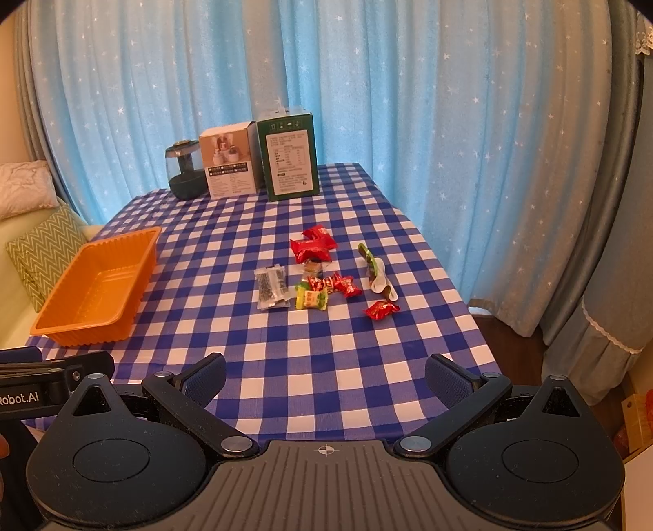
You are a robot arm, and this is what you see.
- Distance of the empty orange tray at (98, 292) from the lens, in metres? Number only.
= 0.491
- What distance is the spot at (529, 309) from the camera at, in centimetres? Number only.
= 116.4
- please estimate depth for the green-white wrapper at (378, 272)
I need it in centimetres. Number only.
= 44.0
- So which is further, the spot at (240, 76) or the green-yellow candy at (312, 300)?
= spot at (240, 76)
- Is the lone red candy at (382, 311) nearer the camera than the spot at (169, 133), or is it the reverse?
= lone red candy at (382, 311)
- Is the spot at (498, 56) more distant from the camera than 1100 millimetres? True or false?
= false
